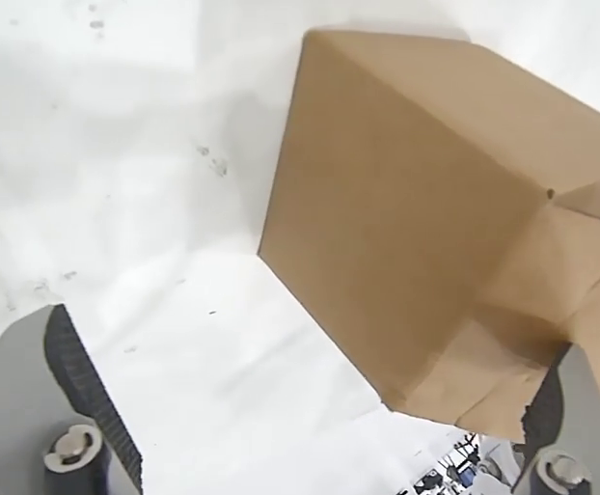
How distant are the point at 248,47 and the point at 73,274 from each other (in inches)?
3.12

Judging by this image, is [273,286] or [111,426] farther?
[273,286]

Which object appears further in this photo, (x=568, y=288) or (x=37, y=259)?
(x=37, y=259)

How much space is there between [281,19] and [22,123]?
6.7 centimetres

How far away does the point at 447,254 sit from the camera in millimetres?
110

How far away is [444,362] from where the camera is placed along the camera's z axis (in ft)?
0.386

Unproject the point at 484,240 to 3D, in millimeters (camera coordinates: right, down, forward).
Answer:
(41, -2, 101)

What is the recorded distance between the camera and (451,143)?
10.5 centimetres

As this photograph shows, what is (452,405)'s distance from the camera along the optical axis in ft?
0.431

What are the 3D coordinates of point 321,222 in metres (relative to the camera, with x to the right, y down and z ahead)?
(0.007, -0.007, 0.145)

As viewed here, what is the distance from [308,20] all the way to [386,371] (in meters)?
0.099

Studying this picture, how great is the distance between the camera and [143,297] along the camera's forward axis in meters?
0.158

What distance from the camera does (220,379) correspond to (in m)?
0.224

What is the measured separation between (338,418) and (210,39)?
332 millimetres

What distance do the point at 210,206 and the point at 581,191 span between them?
0.103 meters

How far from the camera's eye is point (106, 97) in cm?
11.3

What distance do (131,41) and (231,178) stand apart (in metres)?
0.050

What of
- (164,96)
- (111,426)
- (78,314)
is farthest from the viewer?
(78,314)

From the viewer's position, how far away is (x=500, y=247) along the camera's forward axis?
9.8 centimetres

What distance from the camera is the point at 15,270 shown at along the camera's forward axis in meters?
0.124

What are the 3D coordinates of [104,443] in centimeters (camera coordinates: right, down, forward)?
(-3.7, 3.7, 8.3)

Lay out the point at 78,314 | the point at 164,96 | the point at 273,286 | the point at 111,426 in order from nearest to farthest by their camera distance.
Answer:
the point at 111,426
the point at 164,96
the point at 78,314
the point at 273,286

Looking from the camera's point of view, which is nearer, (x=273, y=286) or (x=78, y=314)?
(x=78, y=314)
